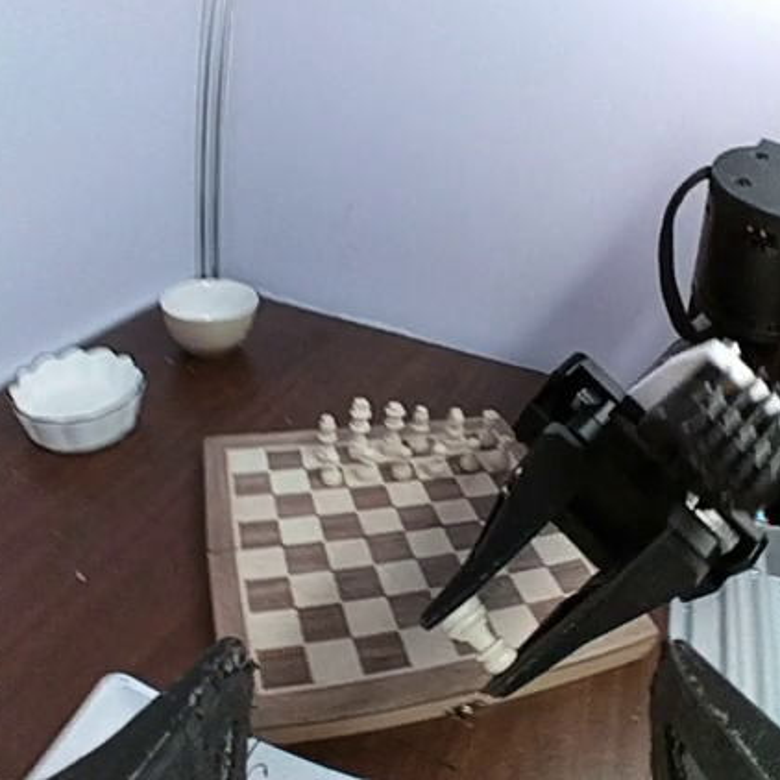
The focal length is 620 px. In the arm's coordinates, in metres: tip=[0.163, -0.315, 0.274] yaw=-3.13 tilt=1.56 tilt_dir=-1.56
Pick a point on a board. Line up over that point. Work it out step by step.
Board: pixel (326, 575)
Where the gripper would land: below the picture
Error right in the picture ≈ -0.065 m
Error up in the picture ≈ 0.238 m
Picture right, in the arm's axes = (cos(yaw), sin(yaw)) = (cos(-3.13), sin(-3.13)) = (-1.000, -0.012)
Picture up, in the arm's axes = (-sin(yaw), cos(yaw)) = (0.012, -1.000)
Move = error right × picture right + error up × picture up = -0.065 × (-1.000, -0.012) + 0.238 × (0.012, -1.000) = (0.068, -0.237) m
Target = tip + move = (0.163, -0.315) + (0.068, -0.237) = (0.231, -0.552) m
Length of the move = √(0.068² + (-0.237)²) = 0.247 m
Already lined up (within 0.02 m)? 0.247 ≥ 0.02, so no
